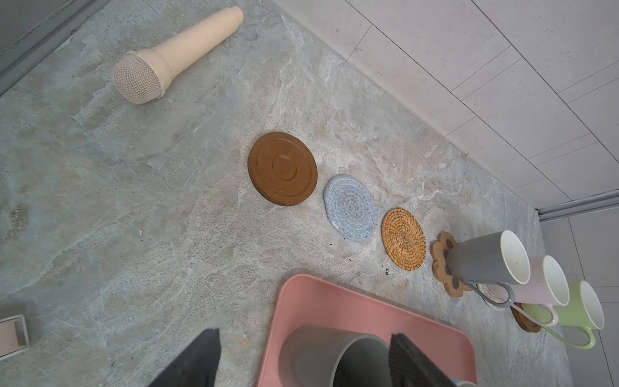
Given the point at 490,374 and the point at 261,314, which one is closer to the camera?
the point at 261,314

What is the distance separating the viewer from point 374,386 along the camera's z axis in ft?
0.749

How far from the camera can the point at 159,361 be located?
8.78 inches

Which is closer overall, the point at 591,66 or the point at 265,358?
the point at 265,358

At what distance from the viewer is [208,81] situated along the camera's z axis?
1.157 ft

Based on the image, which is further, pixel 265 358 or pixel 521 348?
pixel 521 348

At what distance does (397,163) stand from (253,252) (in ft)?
1.140

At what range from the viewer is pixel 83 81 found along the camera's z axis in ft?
0.905

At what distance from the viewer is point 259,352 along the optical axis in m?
0.265

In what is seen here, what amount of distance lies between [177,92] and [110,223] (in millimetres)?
179

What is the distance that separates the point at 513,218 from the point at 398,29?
22.10 inches

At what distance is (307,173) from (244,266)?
15.9 centimetres

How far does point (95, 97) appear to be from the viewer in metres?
0.276

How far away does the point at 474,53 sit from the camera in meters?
0.496

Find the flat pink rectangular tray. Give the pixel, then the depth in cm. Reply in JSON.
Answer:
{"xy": [344, 309], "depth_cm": 33.0}

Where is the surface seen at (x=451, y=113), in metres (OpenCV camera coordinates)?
(0.354, -0.186, 0.606)

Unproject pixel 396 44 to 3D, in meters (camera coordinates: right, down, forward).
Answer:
(0.183, -0.294, 0.513)

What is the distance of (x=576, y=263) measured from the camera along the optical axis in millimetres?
720
